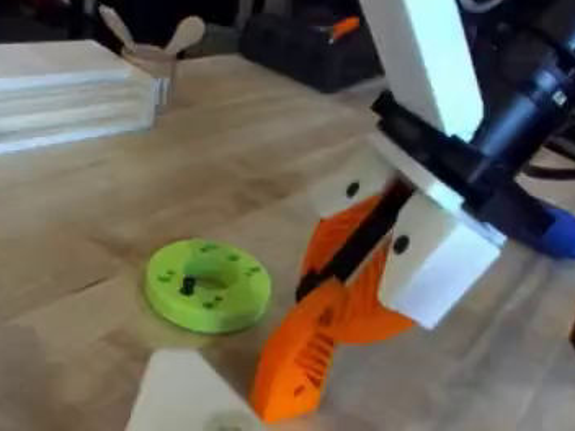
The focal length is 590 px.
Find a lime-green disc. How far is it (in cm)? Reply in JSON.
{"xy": [206, 283], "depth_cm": 44.3}
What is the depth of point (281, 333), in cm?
35.0
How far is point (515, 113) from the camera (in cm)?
28.0
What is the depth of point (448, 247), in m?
0.272
